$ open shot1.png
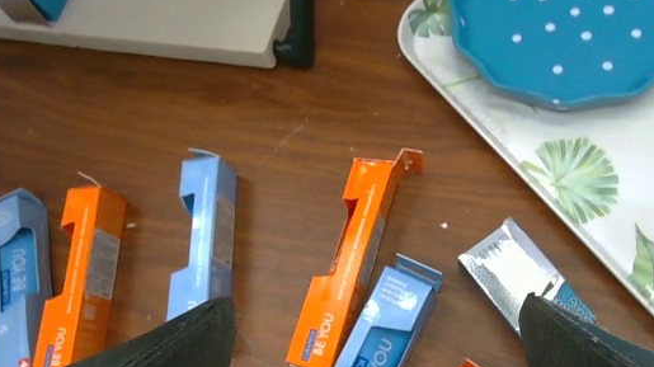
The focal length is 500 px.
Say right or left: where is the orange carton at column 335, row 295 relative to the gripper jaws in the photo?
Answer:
left
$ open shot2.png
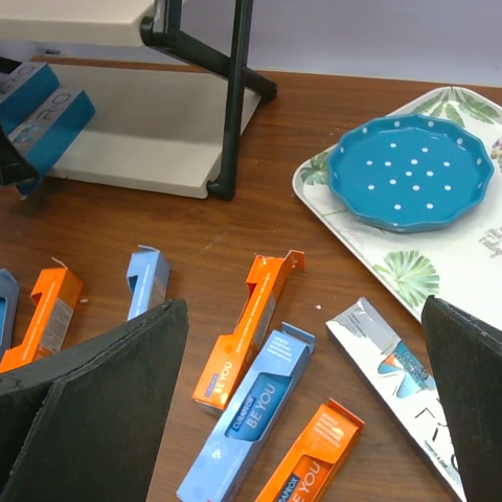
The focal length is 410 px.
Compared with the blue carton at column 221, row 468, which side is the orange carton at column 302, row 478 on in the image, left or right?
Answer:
right
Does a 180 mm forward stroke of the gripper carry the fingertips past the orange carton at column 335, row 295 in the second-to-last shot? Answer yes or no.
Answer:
yes
